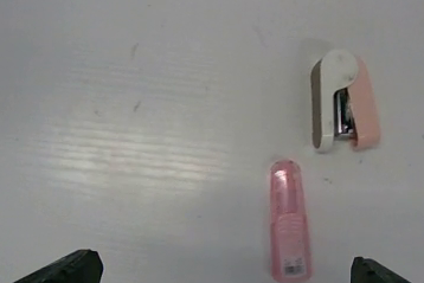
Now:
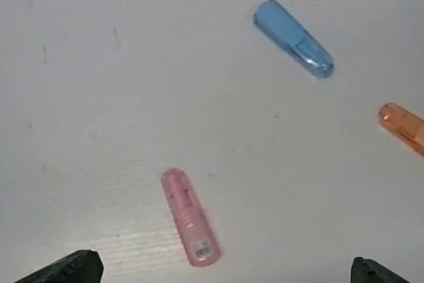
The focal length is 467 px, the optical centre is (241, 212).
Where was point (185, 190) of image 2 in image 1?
[294, 190]
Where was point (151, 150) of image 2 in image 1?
[268, 129]
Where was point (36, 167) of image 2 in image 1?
[128, 104]
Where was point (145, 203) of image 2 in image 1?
[243, 189]
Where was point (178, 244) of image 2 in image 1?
[265, 250]
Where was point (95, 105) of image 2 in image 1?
[220, 51]
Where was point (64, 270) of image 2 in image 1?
on the gripper
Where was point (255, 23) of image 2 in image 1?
out of view
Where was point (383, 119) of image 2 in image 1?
out of view
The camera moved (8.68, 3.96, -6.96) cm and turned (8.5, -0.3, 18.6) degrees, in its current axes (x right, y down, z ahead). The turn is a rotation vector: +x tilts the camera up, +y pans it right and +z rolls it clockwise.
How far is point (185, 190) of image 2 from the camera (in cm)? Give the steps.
In image 1: (294, 190)
Lens distortion: small
Without the rotation = (294, 190) rotated by (-8.5, 0.3, -18.6) degrees = (298, 242)
Disparity in x = 298 − 185 = 113 px
Pixels from centre = 298 − 241 = 57 px
Depth = (focal length × move right − pixels from centre × move ahead) / disparity = (467 × 8.68 − 57 × (-6.96)) / 113 = (4053.56 − (-396.72)) / 113 = 4450.28 / 113 = 39.4 cm
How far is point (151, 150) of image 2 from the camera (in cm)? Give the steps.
In image 1: (268, 129)
Lens distortion: small
Without the rotation = (268, 129) rotated by (-8.5, 0.3, -18.6) degrees = (254, 193)
Disparity in x = 254 − 151 = 103 px
Pixels from centre = 254 − 241 = 13 px
Depth = (focal length × move right − pixels from centre × move ahead) / disparity = (467 × 8.68 − 13 × (-6.96)) / 103 = (4053.56 − (-90.48)) / 103 = 4144.04 / 103 = 40.2 cm
